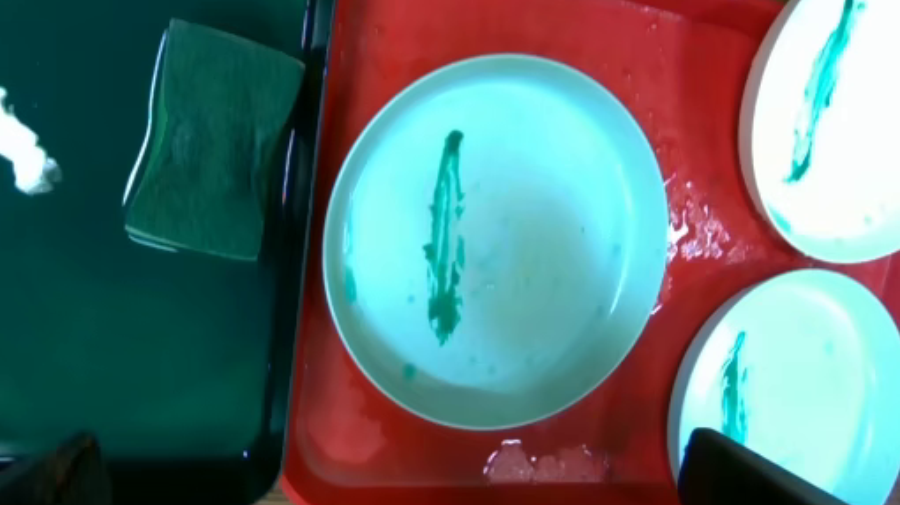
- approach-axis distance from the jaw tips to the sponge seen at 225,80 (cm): 16.2
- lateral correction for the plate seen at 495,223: right
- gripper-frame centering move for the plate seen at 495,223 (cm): 5.1 right; 4.3 down
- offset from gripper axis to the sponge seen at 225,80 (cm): 6.7 left; 3.6 up
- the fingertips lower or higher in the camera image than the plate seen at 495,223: lower
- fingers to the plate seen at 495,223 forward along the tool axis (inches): 8.1
